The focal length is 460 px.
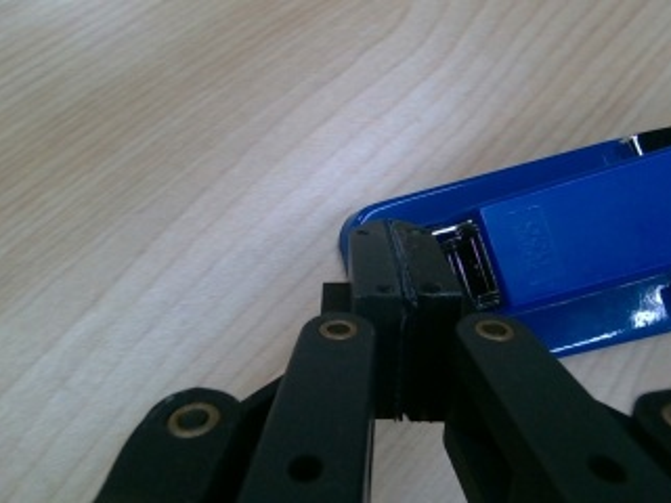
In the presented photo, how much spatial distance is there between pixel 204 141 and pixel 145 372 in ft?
0.210

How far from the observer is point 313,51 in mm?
141

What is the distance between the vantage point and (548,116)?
0.144m

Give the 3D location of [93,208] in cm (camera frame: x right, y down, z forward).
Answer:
(-6.4, -1.1, 12.1)

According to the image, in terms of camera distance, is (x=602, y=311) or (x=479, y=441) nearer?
(x=479, y=441)

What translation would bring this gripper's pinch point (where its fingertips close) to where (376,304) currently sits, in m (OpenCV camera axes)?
(-0.004, 0.007, -0.033)

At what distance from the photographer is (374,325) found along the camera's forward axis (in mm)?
79

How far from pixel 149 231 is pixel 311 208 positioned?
1.72 inches

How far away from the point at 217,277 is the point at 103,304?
29 millimetres

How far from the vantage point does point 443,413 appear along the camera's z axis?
0.082m

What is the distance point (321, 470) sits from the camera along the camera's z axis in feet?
0.160

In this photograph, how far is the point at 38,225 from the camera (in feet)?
0.390

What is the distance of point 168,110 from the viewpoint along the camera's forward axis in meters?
0.131

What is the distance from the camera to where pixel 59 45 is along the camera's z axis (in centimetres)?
13.2

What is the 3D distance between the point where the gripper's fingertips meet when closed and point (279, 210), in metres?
0.034

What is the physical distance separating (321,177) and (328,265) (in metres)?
0.026

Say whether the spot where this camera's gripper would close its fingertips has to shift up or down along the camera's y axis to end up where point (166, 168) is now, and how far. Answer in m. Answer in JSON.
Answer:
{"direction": "up", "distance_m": 0.025}

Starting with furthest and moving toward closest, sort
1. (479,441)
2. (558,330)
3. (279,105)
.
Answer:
(279,105)
(558,330)
(479,441)

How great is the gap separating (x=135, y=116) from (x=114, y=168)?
1.7 centimetres

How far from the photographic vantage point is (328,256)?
0.410ft

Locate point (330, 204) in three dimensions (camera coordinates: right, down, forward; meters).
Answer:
(-0.001, -0.013, 0.129)

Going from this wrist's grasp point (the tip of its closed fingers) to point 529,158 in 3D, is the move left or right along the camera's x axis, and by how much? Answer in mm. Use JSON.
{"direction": "right", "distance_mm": 48}

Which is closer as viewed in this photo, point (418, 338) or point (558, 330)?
point (418, 338)

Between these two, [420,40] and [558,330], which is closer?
[558,330]

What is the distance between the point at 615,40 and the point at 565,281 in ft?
0.336

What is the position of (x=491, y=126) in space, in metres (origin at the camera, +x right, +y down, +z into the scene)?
(0.049, -0.039, 0.141)

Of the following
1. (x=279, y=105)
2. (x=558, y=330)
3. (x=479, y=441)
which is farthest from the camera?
(x=279, y=105)
